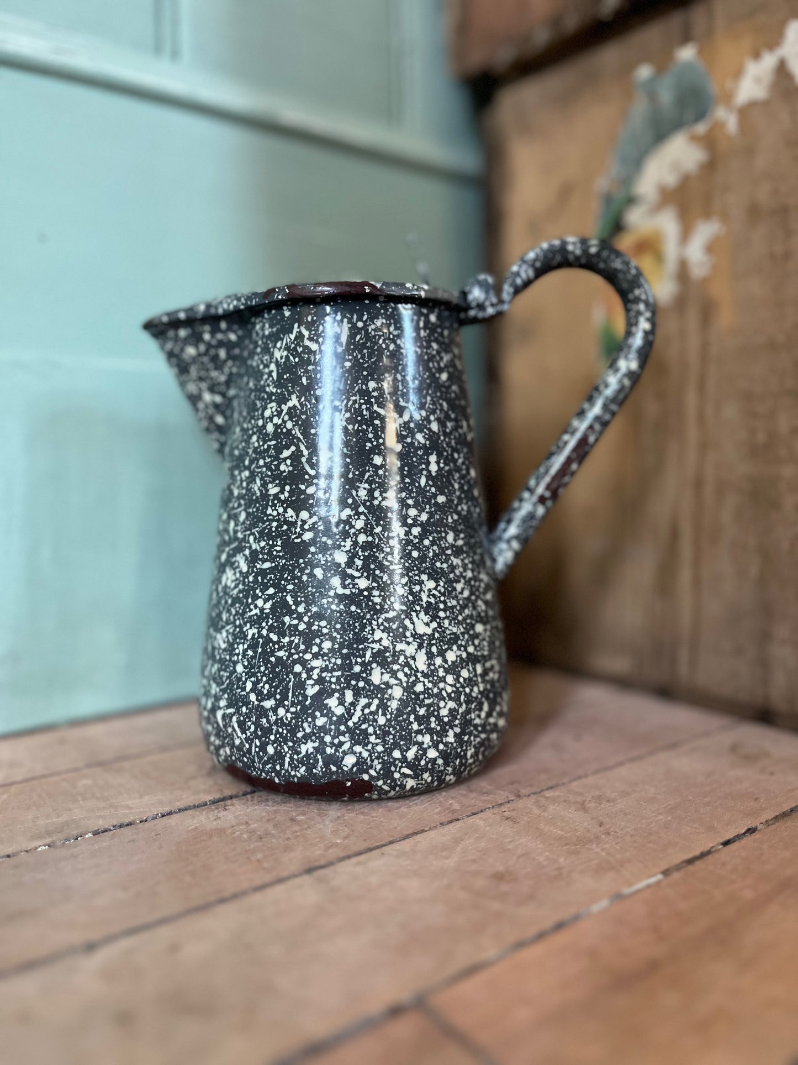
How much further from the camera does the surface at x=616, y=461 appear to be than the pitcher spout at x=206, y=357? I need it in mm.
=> 110
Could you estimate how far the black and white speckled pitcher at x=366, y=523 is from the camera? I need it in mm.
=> 415
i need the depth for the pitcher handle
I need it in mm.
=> 451
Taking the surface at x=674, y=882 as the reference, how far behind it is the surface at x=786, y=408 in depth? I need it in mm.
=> 128
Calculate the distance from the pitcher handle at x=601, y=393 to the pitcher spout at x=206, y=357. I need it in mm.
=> 151
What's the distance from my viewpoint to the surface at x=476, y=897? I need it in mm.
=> 360
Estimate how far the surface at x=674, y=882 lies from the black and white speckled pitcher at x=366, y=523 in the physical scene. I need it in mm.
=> 155
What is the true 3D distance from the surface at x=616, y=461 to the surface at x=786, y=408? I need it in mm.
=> 91
